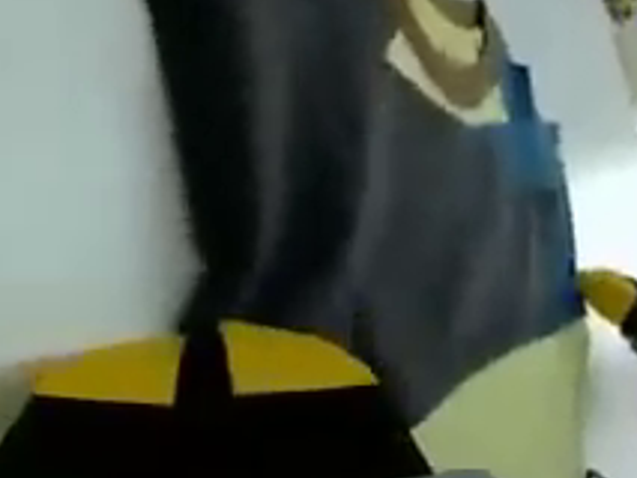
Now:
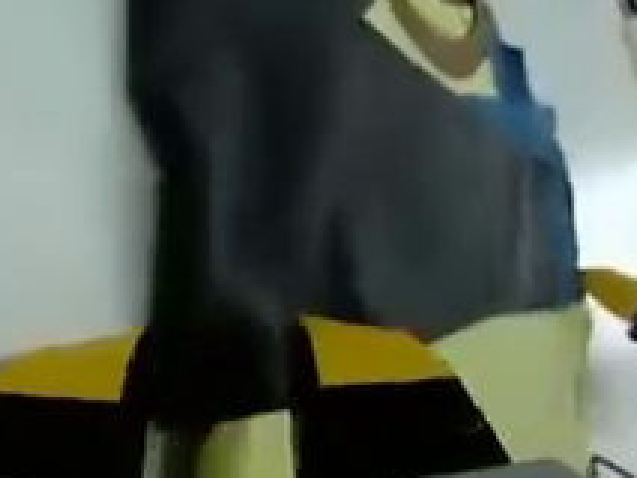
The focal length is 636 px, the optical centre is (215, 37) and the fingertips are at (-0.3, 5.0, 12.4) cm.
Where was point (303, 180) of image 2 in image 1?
[330, 221]
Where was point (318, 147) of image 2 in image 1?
[344, 191]
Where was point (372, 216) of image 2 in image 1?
[392, 250]
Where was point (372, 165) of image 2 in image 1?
[392, 203]
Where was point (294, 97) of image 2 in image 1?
[320, 142]
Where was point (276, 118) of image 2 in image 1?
[306, 165]
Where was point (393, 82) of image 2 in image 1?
[411, 121]
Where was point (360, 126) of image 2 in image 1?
[381, 169]
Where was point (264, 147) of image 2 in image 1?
[295, 195]
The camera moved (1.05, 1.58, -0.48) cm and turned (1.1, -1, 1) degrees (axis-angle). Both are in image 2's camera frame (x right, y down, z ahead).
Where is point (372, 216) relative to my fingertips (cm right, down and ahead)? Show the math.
In image 1: (392, 250)
Lens distortion: too large to triangulate
Depth by eye ≈ 18.5 cm
Right of the camera ≈ 4.8 cm
Down from the camera ≈ 5.5 cm
Offset = (right, down, depth) − fingertips = (4.8, 5.5, 18.5) − (-0.3, 5.0, 12.4) = (5.1, 0.5, 6.1) cm
If I closed now, would that point be between the fingertips? no
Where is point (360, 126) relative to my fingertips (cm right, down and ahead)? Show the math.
In image 1: (381, 169)
Lens distortion: small
With the camera's turn undone = (381, 169) rotated by (-1.1, 1, -1) degrees = (396, 179)
Disparity in y = 179 − 126 = 53 px
Pixels from centre = 179 − 37 = 142 px
Depth = (focal length × move down − pixels from centre × move ahead) ÷ disparity = (636 × 1.58 − 142 × (-0.48)) ÷ 53 = (1004.88 − (-68.16)) ÷ 53 = 1073.04 ÷ 53 = 20.2 cm
Right of the camera = (x − centre x) × depth ÷ focal length = (360 − 215) × 20.2 ÷ 636 = 4.6 cm
Down from the camera = (y − centre y) × depth ÷ focal length = (126 − 37) × 20.2 ÷ 636 = 2.8 cm
Offset = (right, down, depth) − fingertips = (4.6, 2.8, 20.2) − (-0.3, 5.0, 12.4) = (4.9, -2.2, 7.8) cm
If I closed now, would that point be between the fingertips? no
